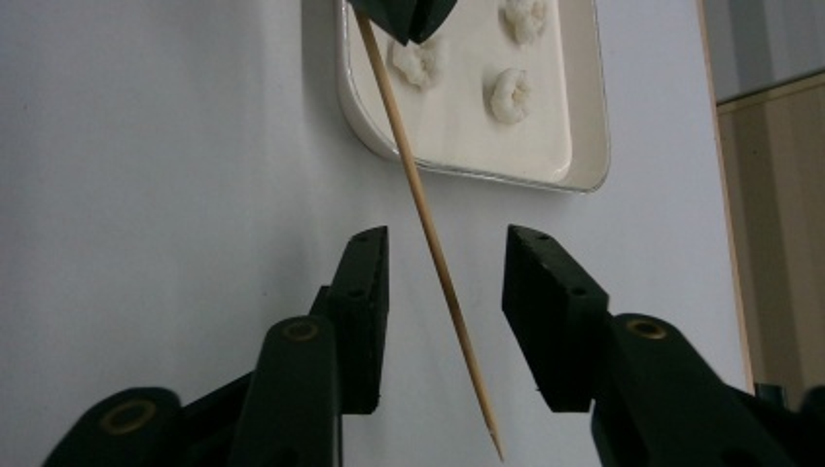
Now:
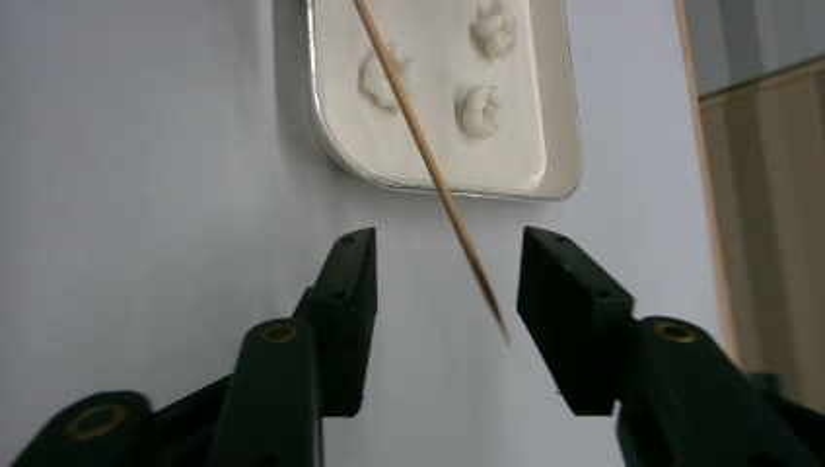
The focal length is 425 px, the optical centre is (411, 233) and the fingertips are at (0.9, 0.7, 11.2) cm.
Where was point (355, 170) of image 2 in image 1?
[385, 146]
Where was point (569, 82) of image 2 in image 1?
[597, 71]
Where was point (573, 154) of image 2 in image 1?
[600, 146]
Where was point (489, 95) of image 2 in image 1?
[519, 79]
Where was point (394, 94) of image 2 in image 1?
[424, 71]
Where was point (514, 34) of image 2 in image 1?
[544, 18]
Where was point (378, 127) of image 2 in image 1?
[406, 105]
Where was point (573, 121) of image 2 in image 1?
[601, 111]
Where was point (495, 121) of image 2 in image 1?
[524, 106]
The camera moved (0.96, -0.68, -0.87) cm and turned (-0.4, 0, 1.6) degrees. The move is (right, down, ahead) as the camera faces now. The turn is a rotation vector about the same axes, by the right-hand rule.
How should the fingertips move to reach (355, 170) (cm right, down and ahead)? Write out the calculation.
Same point in image 1: (385, 146)
Lens distortion: small
Corrected for the turn = (385, 146) rotated by (0.4, 0, -1.6) degrees = (382, 144)
Parallax in x = 382 - 355 = 27 px
Pixels from centre = 382 - 411 = -29 px
Depth = (focal length × move right - pixels from centre × move ahead) / parallax = (425 × 0.96 - (-29) × (-0.87)) / 27 = (408 - 25.23) / 27 = 382.77 / 27 = 14.2 cm
Right of the camera = (x - centre x) × depth / focal length = (355 - 411) × 14.2 / 425 = -1.9 cm
Down from the camera = (y - centre y) × depth / focal length = (170 - 233) × 14.2 / 425 = -2.1 cm
Offset = (right, down, depth) - fingertips = (-1.9, -2.1, 14.2) - (0.9, 0.7, 11.2) = (-2.8, -2.8, 3.0) cm
Is that point where the fingertips would close? no
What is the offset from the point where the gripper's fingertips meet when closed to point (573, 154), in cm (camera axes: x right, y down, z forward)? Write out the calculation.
Same point in image 1: (600, 146)
Lens distortion: small
Corrected for the turn = (600, 146) rotated by (0.4, 0, -1.6) degrees = (598, 138)
Parallax in x = 598 - 573 = 25 px
Pixels from centre = 598 - 411 = 187 px
Depth = (focal length × move right - pixels from centre × move ahead) / parallax = (425 × 0.96 - 187 × (-0.87)) / 25 = (408 - (-162.69)) / 25 = 570.69 / 25 = 22.8 cm
Right of the camera = (x - centre x) × depth / focal length = (573 - 411) × 22.8 / 425 = 8.7 cm
Down from the camera = (y - centre y) × depth / focal length = (154 - 233) × 22.8 / 425 = -4.2 cm
Offset = (right, down, depth) - fingertips = (8.7, -4.2, 22.8) - (0.9, 0.7, 11.2) = (7.8, -4.9, 11.6) cm
Is that point where the fingertips would close? no
